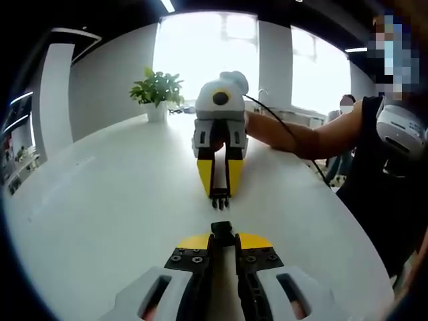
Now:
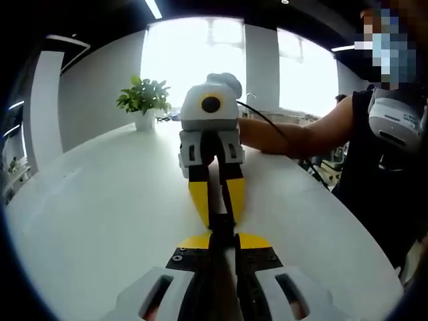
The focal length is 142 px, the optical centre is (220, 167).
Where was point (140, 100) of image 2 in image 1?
[153, 92]
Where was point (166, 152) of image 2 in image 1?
[176, 144]
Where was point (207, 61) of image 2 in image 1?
[220, 55]
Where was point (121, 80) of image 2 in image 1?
[133, 72]
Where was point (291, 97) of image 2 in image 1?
[303, 96]
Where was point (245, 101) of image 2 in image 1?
[257, 97]
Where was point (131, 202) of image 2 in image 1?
[142, 188]
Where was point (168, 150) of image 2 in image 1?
[179, 142]
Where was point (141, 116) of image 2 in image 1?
[154, 108]
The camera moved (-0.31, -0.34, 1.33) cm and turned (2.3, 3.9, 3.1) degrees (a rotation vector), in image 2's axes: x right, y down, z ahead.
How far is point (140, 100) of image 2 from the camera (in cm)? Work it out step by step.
Match in image 1: (153, 92)
Lens distortion: too large to triangulate
Depth by eye ~ 65.8 cm
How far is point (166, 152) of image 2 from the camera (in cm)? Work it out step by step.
Match in image 1: (176, 144)
Lens distortion: small
With the camera's turn undone = (176, 144) rotated by (-2.3, -3.9, -3.1) degrees = (164, 152)
Parallax in x = 164 - 166 = -2 px, too small to triangulate
Depth by eye ~ 36.8 cm
